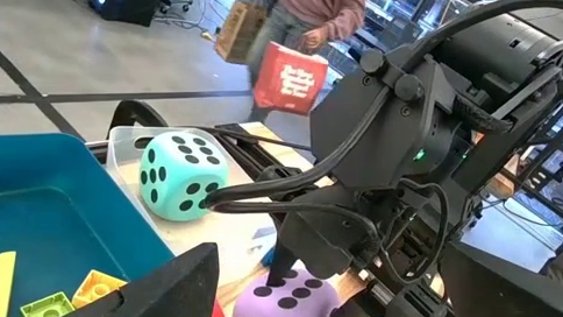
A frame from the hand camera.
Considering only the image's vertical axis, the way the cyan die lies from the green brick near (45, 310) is up.
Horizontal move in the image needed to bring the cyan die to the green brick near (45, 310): left.
